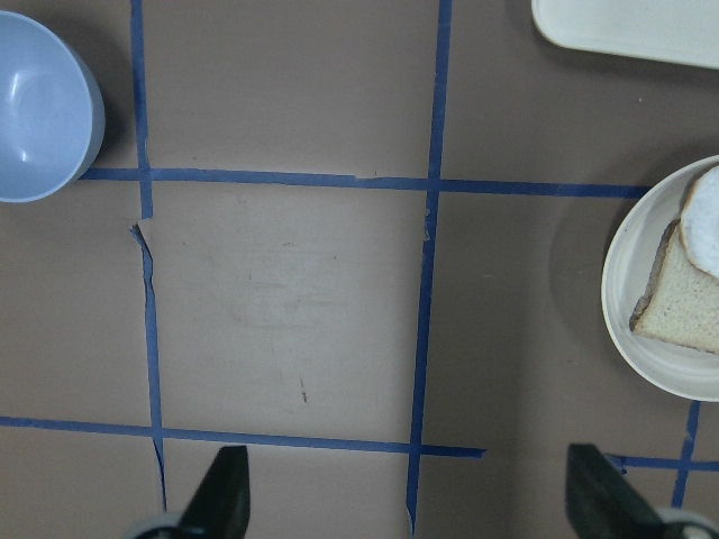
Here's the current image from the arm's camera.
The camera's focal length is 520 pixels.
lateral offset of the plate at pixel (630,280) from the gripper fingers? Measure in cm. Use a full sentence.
To line the gripper up with the plate at pixel (630,280), it needs to move 20.5 cm right.

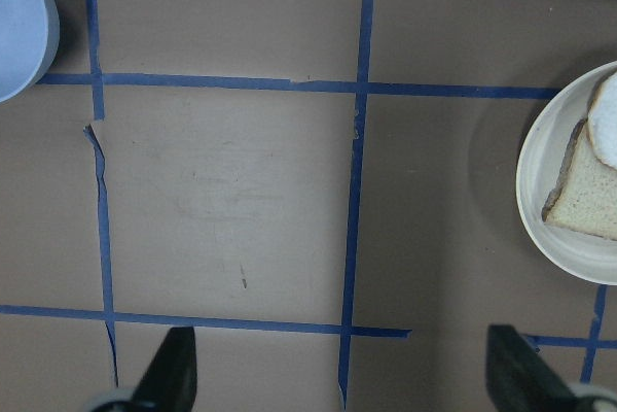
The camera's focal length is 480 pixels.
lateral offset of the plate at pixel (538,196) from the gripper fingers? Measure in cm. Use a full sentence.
To line the gripper up with the plate at pixel (538,196), it needs to move 19.9 cm right.

